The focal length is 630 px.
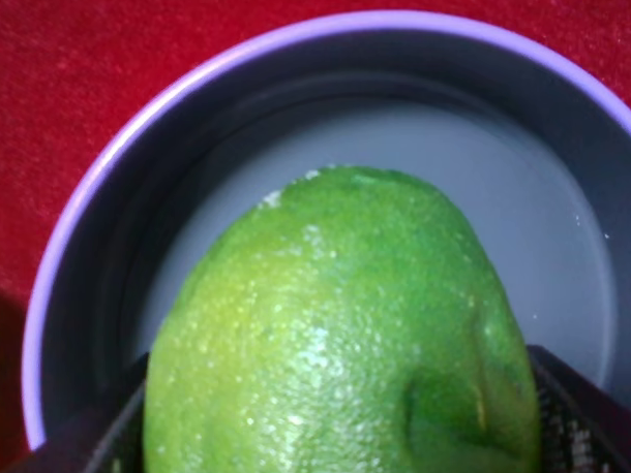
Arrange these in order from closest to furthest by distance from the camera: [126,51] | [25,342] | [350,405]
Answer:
[350,405], [25,342], [126,51]

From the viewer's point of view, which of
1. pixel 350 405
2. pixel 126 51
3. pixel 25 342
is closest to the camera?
pixel 350 405

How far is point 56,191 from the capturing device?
0.16 m

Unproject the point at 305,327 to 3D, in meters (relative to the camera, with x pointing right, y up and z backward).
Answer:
(-0.001, -0.012, -0.082)

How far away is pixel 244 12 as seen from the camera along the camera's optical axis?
164 millimetres

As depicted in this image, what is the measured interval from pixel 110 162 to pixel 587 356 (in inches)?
5.24

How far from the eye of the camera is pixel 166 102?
130mm

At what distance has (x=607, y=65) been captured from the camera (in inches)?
6.91

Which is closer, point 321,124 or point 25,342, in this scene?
point 25,342

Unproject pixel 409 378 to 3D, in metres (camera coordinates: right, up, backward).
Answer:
(0.012, -0.018, -0.081)

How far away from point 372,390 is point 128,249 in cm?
9.4

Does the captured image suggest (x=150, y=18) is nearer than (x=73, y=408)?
No

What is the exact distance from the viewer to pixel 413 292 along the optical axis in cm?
8.6

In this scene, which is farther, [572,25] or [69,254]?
[572,25]

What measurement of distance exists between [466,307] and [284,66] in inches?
3.07

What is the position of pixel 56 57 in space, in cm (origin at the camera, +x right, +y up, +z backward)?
(-6.5, 4.5, -16.0)

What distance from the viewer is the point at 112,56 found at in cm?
16.1

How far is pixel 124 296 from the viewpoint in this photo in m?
0.16

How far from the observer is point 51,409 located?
12.8 centimetres

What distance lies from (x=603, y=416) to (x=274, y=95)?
4.14 inches

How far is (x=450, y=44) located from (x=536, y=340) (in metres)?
0.09

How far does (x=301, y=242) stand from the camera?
0.294 ft
